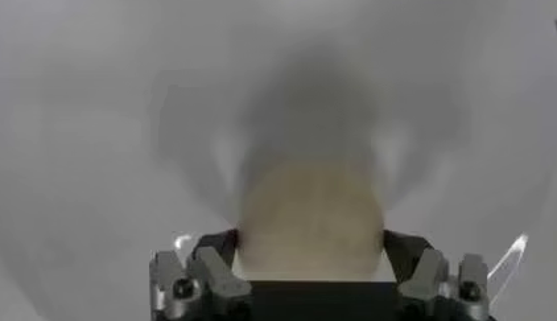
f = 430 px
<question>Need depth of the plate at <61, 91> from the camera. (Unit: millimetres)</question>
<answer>228 mm</answer>
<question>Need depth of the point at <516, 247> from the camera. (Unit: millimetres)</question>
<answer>258 mm</answer>
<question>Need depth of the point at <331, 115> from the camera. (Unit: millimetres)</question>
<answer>246 mm</answer>
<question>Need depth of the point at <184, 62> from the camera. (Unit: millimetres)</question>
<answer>238 mm</answer>
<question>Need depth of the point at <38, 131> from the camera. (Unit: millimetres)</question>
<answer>228 mm</answer>
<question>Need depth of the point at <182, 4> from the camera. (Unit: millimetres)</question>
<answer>234 mm</answer>
